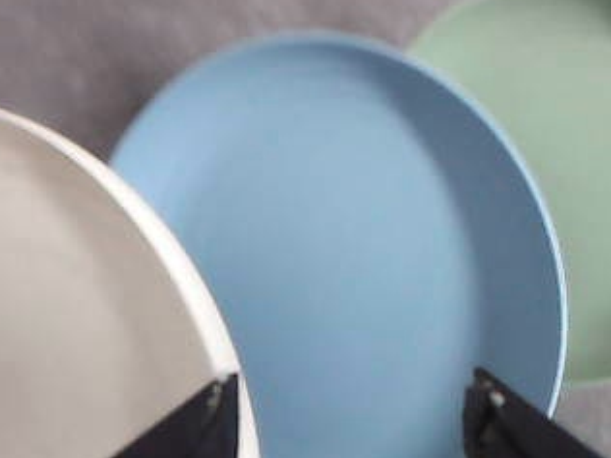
| point <72, 109> depth estimate | 46.4 cm |
| direct distance point <488, 339>–point <66, 410> | 14.1 cm |
| proximity winner point <80, 111> vs point <66, 410> | point <66, 410> |
| point <526, 285> depth from viewpoint | 29.0 cm |
| distance camera to point <486, 55> | 43.8 cm |
| point <236, 149> distance from viewpoint | 35.6 cm |
| point <488, 339> distance from lens | 30.5 cm |
